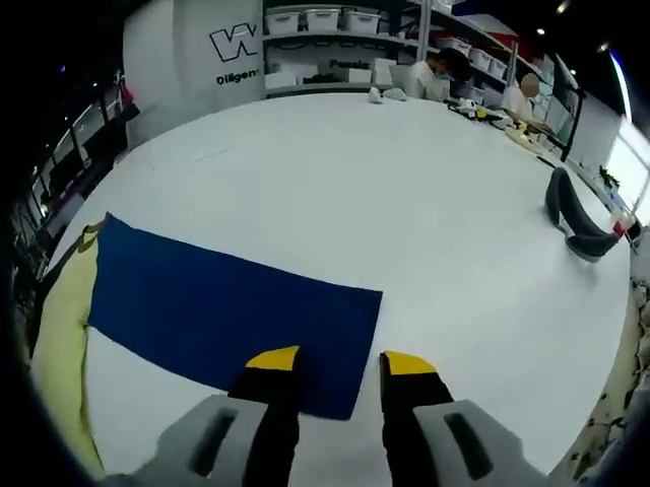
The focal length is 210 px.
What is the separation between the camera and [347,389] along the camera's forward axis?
106mm

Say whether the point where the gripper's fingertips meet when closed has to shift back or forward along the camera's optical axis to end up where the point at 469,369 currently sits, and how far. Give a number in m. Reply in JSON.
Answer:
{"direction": "back", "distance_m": 0.019}

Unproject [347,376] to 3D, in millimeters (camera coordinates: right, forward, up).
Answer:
(6, 111, -72)

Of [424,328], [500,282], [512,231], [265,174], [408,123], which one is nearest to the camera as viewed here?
[424,328]

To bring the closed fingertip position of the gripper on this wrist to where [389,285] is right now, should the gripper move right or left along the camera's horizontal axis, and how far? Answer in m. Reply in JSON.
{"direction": "right", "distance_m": 0.027}

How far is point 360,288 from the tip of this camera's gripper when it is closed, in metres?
0.038

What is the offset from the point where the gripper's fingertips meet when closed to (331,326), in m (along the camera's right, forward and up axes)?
(-0.015, 0.004, 0.009)

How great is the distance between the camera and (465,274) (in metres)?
0.158

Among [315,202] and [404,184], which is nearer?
[315,202]

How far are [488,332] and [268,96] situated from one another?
230.9 centimetres

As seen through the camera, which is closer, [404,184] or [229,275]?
[229,275]

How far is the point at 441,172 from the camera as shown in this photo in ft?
0.881

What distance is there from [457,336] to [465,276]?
56 millimetres

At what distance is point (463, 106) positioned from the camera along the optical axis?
64.9cm

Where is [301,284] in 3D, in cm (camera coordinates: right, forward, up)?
(-2.6, 15.2, -2.2)

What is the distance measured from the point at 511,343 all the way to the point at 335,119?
51.6 centimetres

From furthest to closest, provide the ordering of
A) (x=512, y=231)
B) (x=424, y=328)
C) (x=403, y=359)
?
(x=512, y=231) > (x=424, y=328) > (x=403, y=359)

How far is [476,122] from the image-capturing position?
0.618 m

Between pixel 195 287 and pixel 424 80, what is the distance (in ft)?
4.959

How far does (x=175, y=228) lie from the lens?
0.640ft

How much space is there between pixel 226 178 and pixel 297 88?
1.799 meters

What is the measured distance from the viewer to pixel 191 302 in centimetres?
13.7

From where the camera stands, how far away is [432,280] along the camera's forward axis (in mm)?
155

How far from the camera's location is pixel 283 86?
4.647 ft

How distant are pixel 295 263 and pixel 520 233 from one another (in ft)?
0.867

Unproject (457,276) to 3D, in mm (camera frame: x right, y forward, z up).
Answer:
(99, 157, -19)

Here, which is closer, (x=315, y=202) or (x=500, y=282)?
(x=500, y=282)
